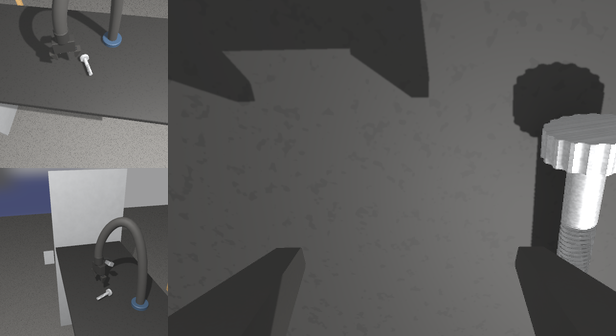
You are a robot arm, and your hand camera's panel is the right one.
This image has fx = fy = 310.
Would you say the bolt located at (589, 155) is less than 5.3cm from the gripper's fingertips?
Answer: No.
